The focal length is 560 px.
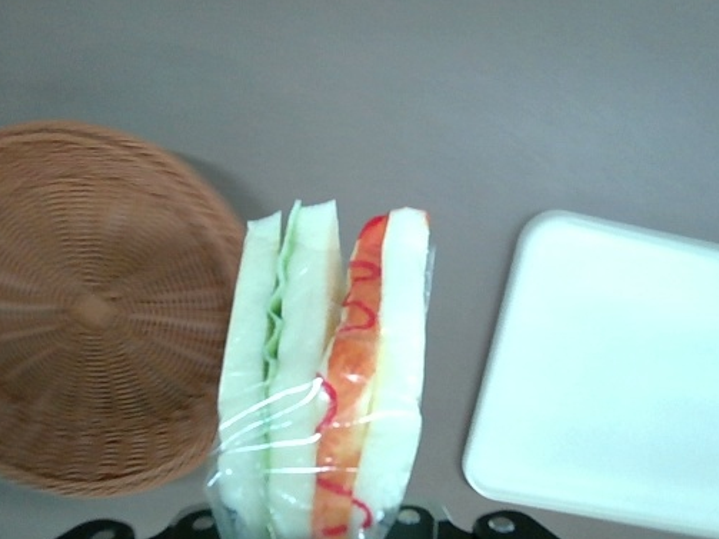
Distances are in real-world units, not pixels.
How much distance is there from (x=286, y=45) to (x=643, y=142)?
0.307m

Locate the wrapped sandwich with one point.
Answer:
[325, 413]

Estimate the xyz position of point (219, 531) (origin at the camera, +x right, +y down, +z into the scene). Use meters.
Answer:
(-0.028, 0.052, 0.109)

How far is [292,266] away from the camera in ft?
0.457

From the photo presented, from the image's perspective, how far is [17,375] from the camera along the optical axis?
0.478 metres

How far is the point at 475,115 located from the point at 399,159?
7.2cm

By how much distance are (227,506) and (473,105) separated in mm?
412

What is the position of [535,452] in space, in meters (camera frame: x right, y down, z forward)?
(0.163, 0.169, 0.497)

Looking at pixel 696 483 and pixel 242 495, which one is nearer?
pixel 242 495

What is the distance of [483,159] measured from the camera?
18.26 inches

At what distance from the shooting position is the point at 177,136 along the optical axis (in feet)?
1.522

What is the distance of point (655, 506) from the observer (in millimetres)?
503

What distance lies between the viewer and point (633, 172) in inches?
18.24

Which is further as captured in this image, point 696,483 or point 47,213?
point 696,483

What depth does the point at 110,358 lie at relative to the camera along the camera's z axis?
47.5cm

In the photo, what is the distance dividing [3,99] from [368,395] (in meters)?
0.476

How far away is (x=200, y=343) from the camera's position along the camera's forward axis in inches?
18.62

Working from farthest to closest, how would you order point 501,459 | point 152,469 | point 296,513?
point 501,459 → point 152,469 → point 296,513
